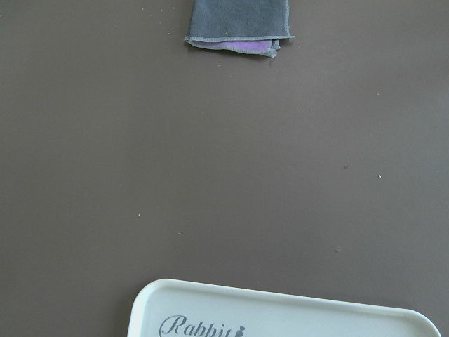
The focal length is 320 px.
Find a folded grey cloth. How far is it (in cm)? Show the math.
Location: (238, 24)
Edges: (187, 29), (290, 29)
Size in the image = 290 − 187 = 103 px
Physical size ≈ 13.2 cm
Distance = focal length × physical size ÷ size in the image = 320 × 13.2 ÷ 103 = 41.0 cm
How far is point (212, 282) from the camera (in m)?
0.348
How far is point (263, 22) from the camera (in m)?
0.418
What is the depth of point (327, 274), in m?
0.342
